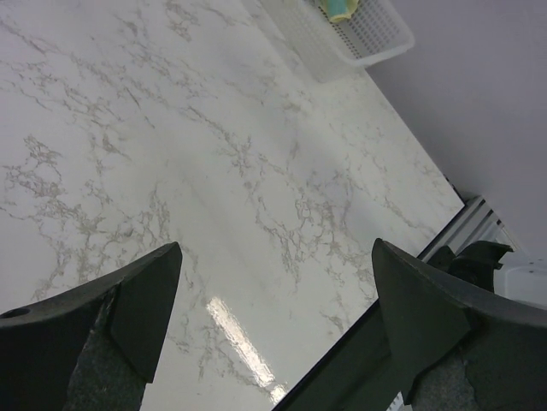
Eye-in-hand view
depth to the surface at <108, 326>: 87 mm
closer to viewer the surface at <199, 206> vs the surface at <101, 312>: the surface at <101, 312>
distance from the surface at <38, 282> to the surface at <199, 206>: 218 mm
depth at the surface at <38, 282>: 389 mm
